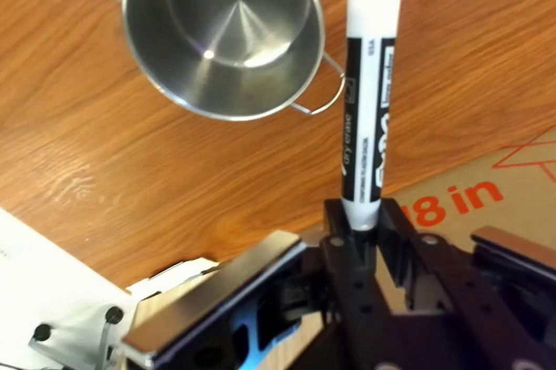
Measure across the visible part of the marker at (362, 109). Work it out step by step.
Physical size ≈ 1.5 cm
Opposite edges: (345, 108), (388, 112)
Size in the image = √((388 - 345)² + (112 - 108)²) = 43 px
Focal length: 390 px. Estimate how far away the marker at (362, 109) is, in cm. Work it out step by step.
Depth = focal length × physical size / size in the image = 390 × 1.5 / 43 = 13.6 cm
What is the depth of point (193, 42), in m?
0.253
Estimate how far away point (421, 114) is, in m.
0.293
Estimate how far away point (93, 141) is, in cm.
30.4
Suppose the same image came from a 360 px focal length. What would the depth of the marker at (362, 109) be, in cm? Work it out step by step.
Depth = focal length × physical size / size in the image = 360 × 1.5 / 43 = 12.6 cm
